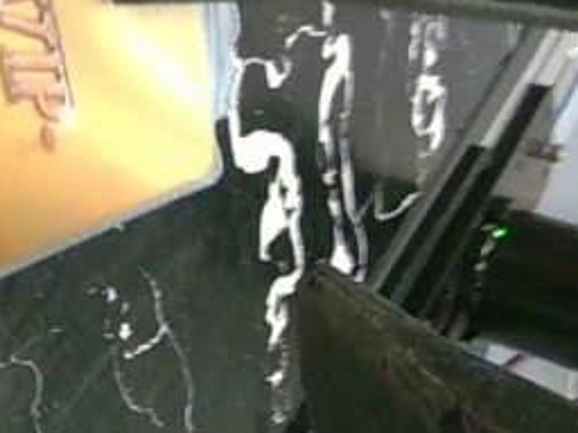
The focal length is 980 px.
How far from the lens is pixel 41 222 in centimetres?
14.7

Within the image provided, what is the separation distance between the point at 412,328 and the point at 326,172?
0.637ft

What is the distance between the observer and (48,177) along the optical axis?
0.470 feet

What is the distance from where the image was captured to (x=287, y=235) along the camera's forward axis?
0.30 metres

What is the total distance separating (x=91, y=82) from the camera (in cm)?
13.9

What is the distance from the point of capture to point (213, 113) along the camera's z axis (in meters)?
0.16

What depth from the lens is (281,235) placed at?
29.2 cm

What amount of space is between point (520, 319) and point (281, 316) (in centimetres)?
17.1

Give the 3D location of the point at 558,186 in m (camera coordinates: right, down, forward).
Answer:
(0.151, -0.019, 0.599)

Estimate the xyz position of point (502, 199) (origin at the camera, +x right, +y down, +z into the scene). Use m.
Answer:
(0.092, -0.008, 0.463)

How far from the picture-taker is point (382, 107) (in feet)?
1.10

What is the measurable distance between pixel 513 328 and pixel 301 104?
0.21 m

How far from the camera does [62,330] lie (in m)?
0.21

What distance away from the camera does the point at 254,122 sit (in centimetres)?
26.0

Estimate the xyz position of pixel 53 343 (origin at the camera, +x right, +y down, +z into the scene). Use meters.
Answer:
(-0.051, 0.027, 0.205)
